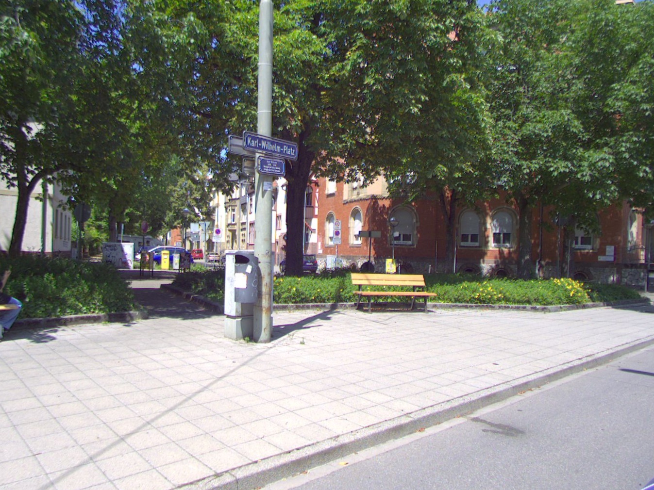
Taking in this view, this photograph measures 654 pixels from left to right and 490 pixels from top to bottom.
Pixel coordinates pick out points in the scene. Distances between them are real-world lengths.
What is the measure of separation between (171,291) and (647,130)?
1443 centimetres

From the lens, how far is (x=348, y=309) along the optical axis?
11177 mm

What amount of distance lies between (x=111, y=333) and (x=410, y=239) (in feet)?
92.3

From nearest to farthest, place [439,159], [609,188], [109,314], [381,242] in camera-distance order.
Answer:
[109,314]
[439,159]
[609,188]
[381,242]

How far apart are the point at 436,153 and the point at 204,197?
3551 cm

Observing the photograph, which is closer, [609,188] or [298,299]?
[298,299]

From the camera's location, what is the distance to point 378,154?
61.1 feet

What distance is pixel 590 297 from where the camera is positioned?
1549cm

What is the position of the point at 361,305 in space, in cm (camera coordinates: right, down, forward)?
(81, 140, 1164)

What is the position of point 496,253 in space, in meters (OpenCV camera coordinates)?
(11.00, 0.53, 33.41)

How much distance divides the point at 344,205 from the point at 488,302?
2401 centimetres

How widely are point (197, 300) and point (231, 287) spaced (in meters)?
4.71

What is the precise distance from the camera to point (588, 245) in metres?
32.6

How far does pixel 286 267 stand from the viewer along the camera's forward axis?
16.3 m

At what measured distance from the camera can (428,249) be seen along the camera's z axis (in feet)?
109

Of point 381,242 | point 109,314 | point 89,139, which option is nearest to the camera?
point 109,314

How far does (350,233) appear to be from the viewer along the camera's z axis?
35.7 metres

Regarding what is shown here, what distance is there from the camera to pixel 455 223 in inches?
1319

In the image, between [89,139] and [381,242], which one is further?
[381,242]

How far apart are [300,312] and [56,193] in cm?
2286

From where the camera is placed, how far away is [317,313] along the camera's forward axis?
33.6 feet

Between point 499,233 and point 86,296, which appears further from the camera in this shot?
point 499,233

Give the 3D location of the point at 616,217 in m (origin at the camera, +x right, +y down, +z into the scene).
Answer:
(17.49, -1.60, 32.03)
